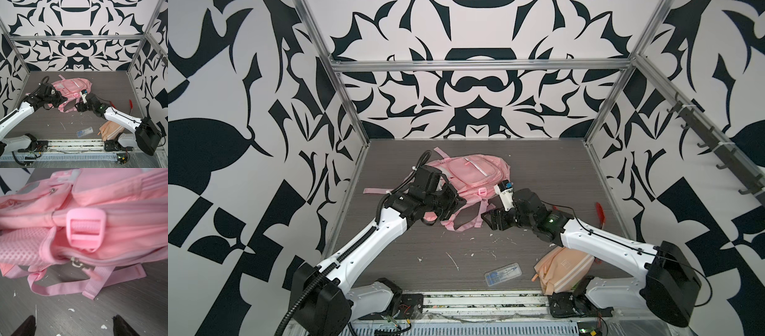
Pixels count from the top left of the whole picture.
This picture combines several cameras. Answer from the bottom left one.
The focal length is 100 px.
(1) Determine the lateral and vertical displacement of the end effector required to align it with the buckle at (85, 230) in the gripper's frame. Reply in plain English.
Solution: To point right at the buckle at (85, 230), I need to shift 0.1 inches right and 2.7 inches up.
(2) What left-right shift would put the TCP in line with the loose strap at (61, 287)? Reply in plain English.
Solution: The lateral offset of the loose strap at (61, 287) from the gripper fingertips is 1.9 inches left.
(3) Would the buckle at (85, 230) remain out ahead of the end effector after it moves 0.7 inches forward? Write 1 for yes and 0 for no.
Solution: 1
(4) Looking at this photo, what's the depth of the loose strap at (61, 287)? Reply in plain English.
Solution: The loose strap at (61, 287) sits 10.5 inches from the camera.
